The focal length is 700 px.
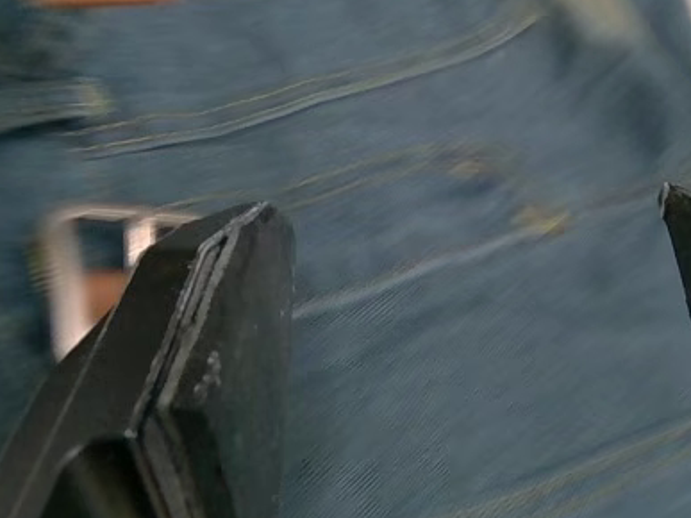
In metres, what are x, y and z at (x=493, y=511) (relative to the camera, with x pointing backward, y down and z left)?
(-0.166, 0.059, -0.035)

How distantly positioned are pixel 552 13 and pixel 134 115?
0.599ft

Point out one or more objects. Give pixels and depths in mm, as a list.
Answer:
- buckle [81,270]: 160 mm

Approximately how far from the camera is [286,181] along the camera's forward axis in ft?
0.652

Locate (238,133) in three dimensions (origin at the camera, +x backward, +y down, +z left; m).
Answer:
(-0.204, -0.036, 0.030)

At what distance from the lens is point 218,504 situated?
0.222ft

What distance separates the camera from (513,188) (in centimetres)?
22.5

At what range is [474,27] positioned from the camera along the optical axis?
0.882 ft

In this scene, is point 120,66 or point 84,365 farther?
point 120,66

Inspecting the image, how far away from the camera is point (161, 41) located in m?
0.213

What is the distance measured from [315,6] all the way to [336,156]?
0.235 feet

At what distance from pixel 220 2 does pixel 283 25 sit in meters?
0.022

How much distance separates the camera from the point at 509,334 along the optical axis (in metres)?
0.194

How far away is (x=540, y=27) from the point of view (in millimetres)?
280

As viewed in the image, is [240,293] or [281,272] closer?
[240,293]

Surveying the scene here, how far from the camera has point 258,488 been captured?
7.6cm

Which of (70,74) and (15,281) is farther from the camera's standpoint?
(70,74)

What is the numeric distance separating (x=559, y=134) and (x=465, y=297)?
3.54 inches
